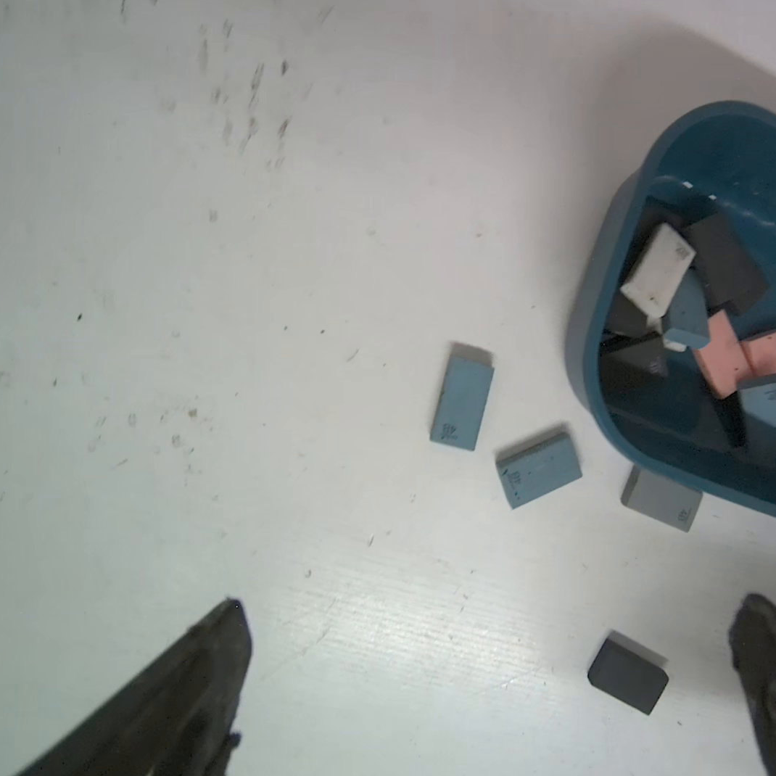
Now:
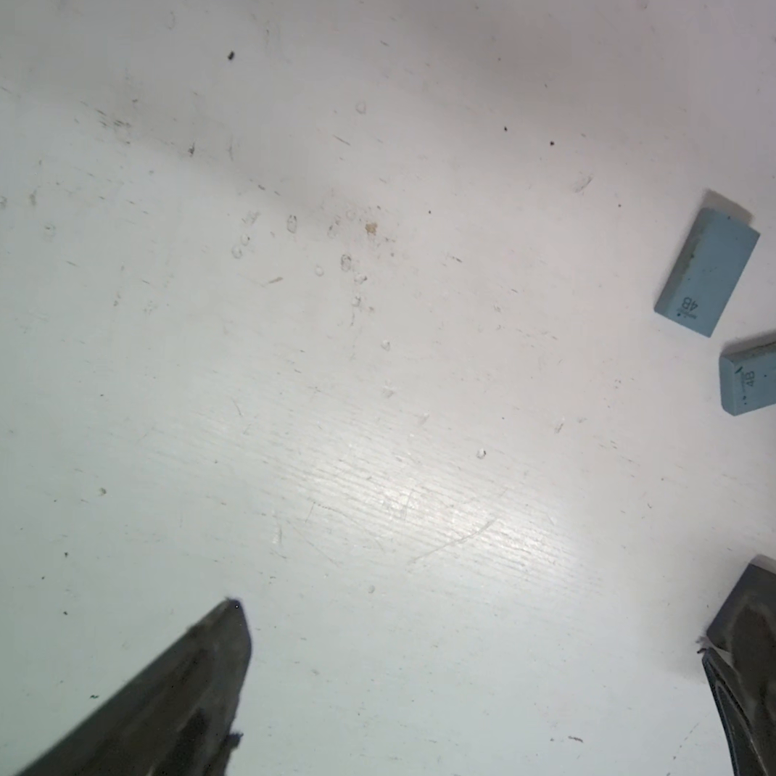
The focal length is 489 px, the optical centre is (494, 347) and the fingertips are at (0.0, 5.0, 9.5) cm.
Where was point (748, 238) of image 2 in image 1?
[486, 372]
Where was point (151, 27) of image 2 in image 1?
[23, 310]
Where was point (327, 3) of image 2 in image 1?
[144, 272]
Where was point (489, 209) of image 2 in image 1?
[282, 384]
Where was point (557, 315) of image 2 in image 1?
[351, 453]
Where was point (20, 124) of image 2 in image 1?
out of view
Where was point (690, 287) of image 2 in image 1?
[447, 415]
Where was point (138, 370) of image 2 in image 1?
[19, 547]
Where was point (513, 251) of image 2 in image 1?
[306, 411]
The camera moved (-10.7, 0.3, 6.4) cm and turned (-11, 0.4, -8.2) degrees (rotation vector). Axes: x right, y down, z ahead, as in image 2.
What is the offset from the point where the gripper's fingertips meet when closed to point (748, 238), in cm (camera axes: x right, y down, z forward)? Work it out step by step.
Match in image 1: (486, 372)
Lens distortion: small
Without the rotation = (486, 372) rotated by (11, -0.4, 8.2) degrees = (486, 276)
Disparity in x = 486 − 748 = -262 px
Pixels from centre = 486 − 494 = -8 px
Depth = (focal length × move right − pixels from centre × move ahead) / disparity = (489 × (-10.7) − (-8) × 6.4) / (-262) = (-5232.3 − (-51.2)) / (-262) = -5181.1 / (-262) = 19.8 cm
Right of the camera ≈ 10.3 cm
Down from the camera ≈ -4.1 cm
Offset = (right, down, depth) − fingertips = (10.3, -4.1, 19.8) − (0.0, 5.0, 9.5) = (10.3, -9.1, 10.3) cm
Would the fingertips close on that exact spot? no
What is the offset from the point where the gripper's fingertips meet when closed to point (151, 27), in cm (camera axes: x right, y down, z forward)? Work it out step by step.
Match in image 1: (23, 310)
Lens distortion: small
Without the rotation = (23, 310) rotated by (11, -0.4, 8.2) degrees = (11, 141)
Disparity in x = 11 − 151 = -140 px
Pixels from centre = 11 − 494 = -483 px
Depth = (focal length × move right − pixels from centre × move ahead) / disparity = (489 × (-10.7) − (-483) × 6.4) / (-140) = (-5232.3 − (-3091.2)) / (-140) = -2141.1 / (-140) = 15.3 cm
Right of the camera ≈ -10.8 cm
Down from the camera ≈ -9.4 cm
Offset = (right, down, depth) − fingertips = (-10.8, -9.4, 15.3) − (0.0, 5.0, 9.5) = (-10.8, -14.4, 5.8) cm
Would the fingertips close on that exact spot? no
